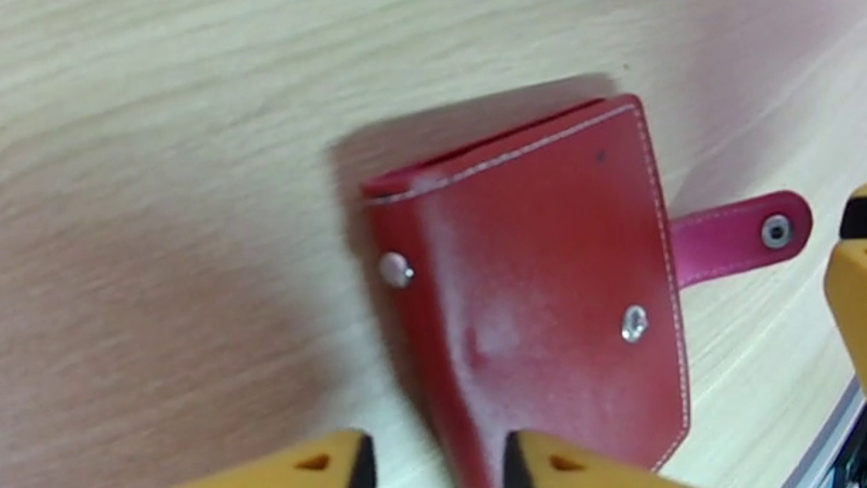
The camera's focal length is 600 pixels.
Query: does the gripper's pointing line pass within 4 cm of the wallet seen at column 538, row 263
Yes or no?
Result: Yes
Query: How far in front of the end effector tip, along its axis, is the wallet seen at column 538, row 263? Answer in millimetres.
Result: 37 mm
